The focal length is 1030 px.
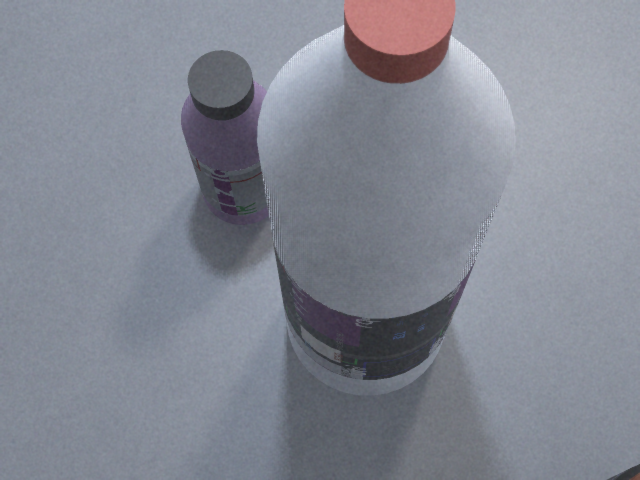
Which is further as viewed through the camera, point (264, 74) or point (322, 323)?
point (264, 74)

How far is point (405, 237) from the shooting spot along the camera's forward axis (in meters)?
0.332

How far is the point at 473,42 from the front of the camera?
24.72 inches

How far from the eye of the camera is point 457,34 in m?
0.630

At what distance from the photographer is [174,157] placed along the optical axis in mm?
605

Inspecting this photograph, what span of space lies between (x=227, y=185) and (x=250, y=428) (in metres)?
0.130

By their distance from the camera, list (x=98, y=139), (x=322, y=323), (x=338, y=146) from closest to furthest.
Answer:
(x=338, y=146), (x=322, y=323), (x=98, y=139)

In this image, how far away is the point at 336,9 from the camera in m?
0.637

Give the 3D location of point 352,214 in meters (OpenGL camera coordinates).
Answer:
(0.010, 0.008, -0.327)

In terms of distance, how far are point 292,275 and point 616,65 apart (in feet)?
1.006

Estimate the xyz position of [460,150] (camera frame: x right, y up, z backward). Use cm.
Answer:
(4.3, 2.8, -31.8)

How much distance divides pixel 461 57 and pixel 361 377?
0.773ft

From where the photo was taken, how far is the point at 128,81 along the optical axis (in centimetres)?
62.2

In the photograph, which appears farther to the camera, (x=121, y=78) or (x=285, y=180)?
(x=121, y=78)

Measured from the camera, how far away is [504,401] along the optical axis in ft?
1.816

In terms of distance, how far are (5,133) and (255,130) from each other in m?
0.192

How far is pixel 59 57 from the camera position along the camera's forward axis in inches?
24.73

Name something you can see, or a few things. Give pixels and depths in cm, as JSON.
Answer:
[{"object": "bottle", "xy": [225, 136], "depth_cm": 49.4}]
